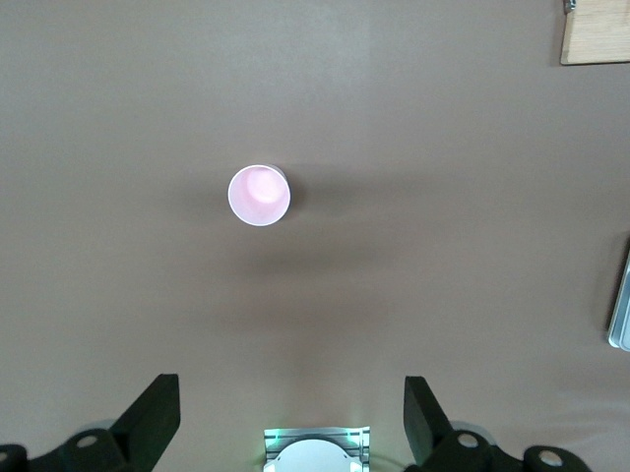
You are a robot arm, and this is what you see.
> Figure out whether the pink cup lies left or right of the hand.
left
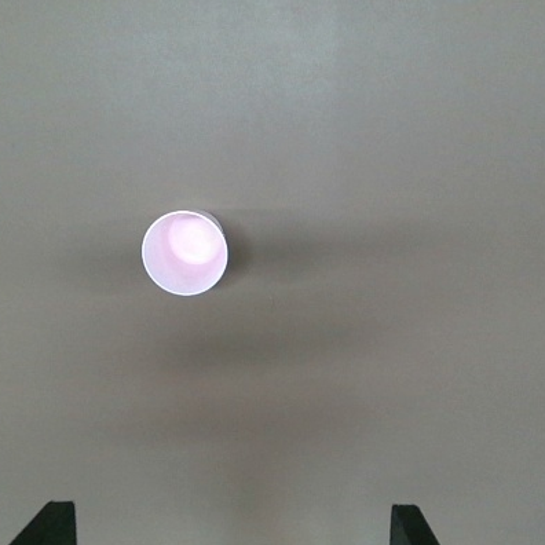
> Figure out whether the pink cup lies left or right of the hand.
left
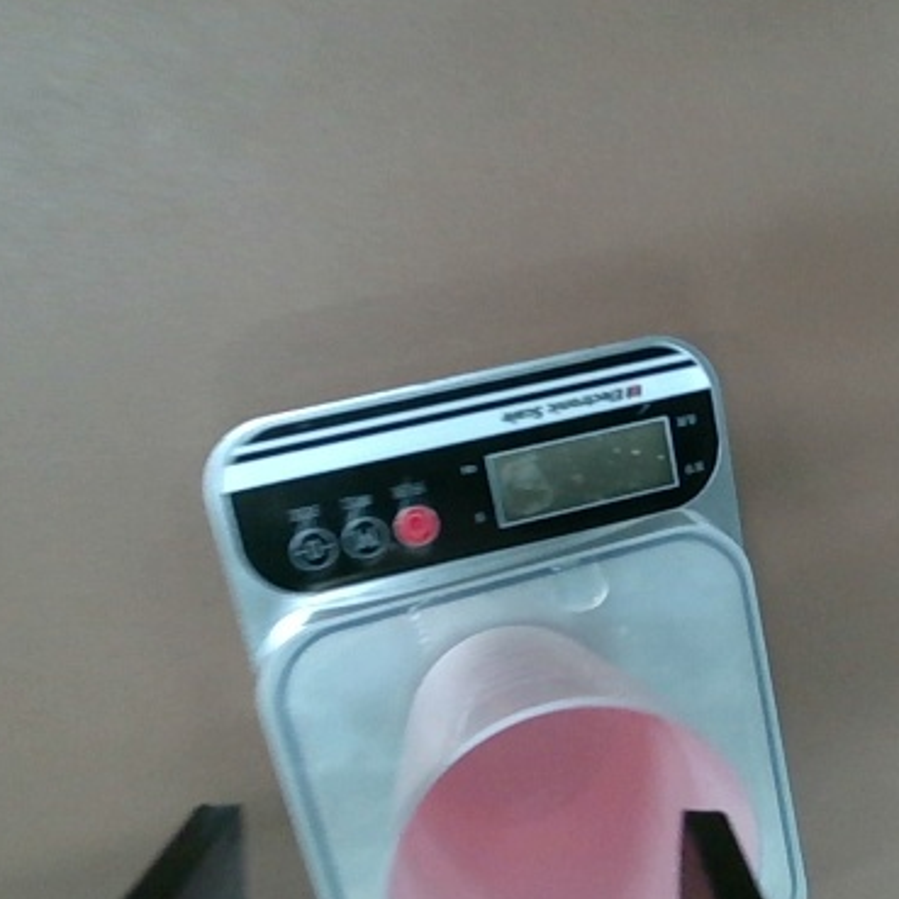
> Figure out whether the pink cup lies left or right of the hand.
right
